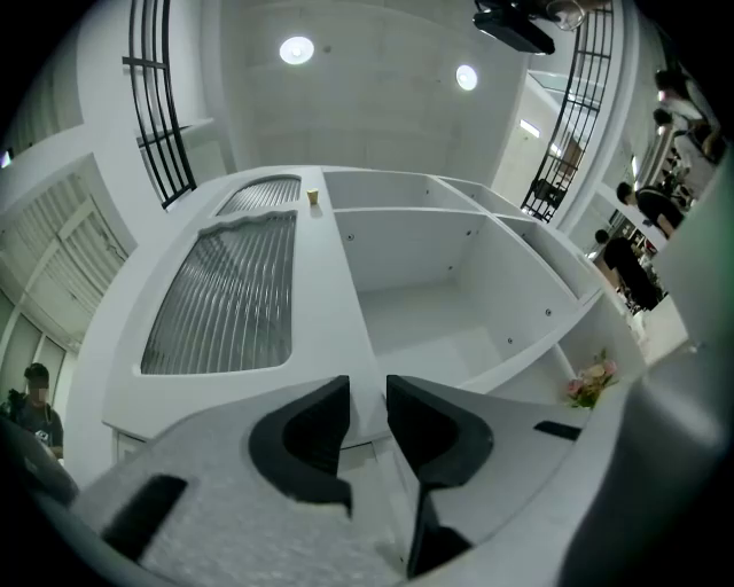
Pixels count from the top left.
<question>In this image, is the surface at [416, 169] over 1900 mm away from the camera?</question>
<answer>Yep</answer>
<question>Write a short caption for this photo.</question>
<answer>A gripper faces a white cabinet in a bright room.</answer>
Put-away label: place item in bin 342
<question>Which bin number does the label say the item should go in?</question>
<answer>Bin 342</answer>
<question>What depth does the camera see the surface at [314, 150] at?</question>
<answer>3627 mm</answer>
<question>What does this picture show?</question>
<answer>A fisheye view past a gripper's black-tipped jaws shows a white cabinet with open compartments and a ribbed clear door, with people in the room around it.</answer>
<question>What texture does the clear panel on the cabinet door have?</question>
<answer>Vertical ribs</answer>
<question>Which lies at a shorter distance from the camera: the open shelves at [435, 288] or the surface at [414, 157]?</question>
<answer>The open shelves at [435, 288]</answer>
